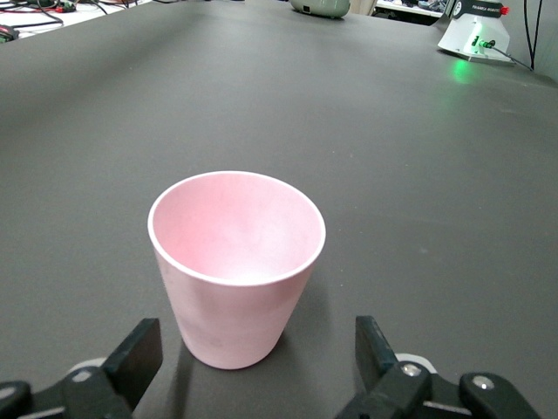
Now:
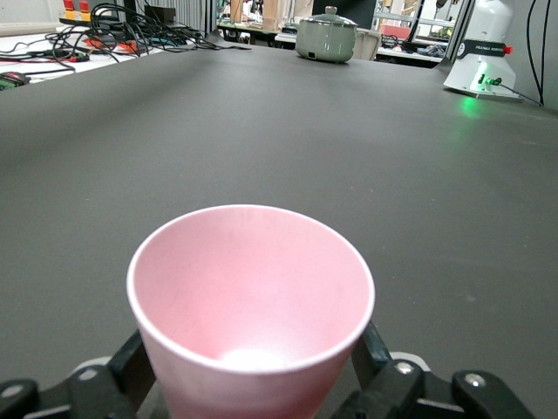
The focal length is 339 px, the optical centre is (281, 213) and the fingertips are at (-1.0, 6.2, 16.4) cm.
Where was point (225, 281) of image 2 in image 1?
[218, 231]
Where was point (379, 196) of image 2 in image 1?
[358, 161]
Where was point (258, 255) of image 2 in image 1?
[244, 211]
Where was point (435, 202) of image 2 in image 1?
[408, 166]
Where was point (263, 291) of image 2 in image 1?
[248, 239]
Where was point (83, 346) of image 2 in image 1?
[105, 281]
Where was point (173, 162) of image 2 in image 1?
[169, 125]
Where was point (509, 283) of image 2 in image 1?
[458, 238]
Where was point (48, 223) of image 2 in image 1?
[60, 182]
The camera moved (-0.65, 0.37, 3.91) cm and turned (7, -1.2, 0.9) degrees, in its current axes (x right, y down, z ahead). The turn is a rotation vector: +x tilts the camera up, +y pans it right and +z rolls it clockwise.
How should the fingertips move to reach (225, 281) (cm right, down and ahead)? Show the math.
Same point in image 1: (218, 231)
Lens distortion: small
Corrected for the turn = (218, 231) rotated by (-7, 1.2, -0.9) degrees = (225, 274)
Disparity in y = 274 - 281 = -7 px, too small to triangulate
Estimated depth ~ 14.8 cm
Right of the camera = (x - centre x) * depth / focal length = (225 - 281) * 14.8 / 339 = -2.4 cm
Down from the camera = (y - centre y) * depth / focal length = (281 - 213) * 14.8 / 339 = 3.0 cm
Offset = (right, down, depth) - fingertips = (-2.4, 3.0, 14.8) - (-1.0, 6.2, 16.4) = (-1.4, -3.2, -1.6) cm
Between the fingers? no
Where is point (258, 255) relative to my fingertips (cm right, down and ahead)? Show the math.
Same point in image 1: (244, 211)
Lens distortion: small
Corrected for the turn = (244, 211) rotated by (-7, 1.2, -0.9) degrees = (251, 253)
Disparity in x = 251 - 258 = -7 px, too small to triangulate
Estimated depth ~ 14.6 cm
Right of the camera = (x - centre x) * depth / focal length = (258 - 281) * 14.6 / 339 = -1.0 cm
Down from the camera = (y - centre y) * depth / focal length = (255 - 213) * 14.6 / 339 = 1.8 cm
Offset = (right, down, depth) - fingertips = (-1.0, 1.8, 14.6) - (-1.0, 6.2, 16.4) = (0.0, -4.4, -1.8) cm
Between the fingers? no
